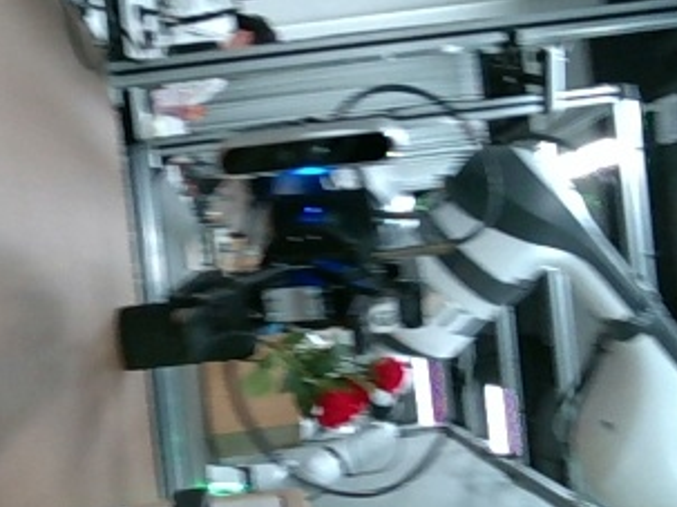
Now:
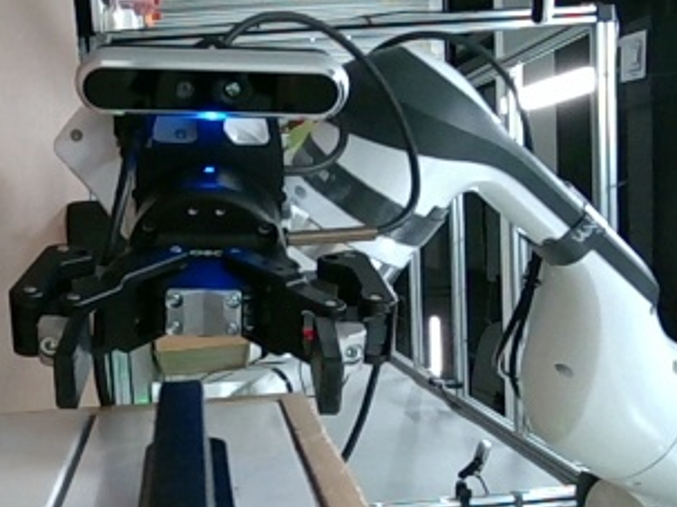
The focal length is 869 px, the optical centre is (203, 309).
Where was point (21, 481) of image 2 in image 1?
out of view
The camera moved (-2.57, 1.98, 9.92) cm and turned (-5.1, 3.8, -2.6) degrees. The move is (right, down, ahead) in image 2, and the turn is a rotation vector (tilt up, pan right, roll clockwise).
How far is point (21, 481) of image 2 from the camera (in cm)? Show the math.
Match in image 1: out of view, so can't triangulate
Depth ≈ 29.2 cm
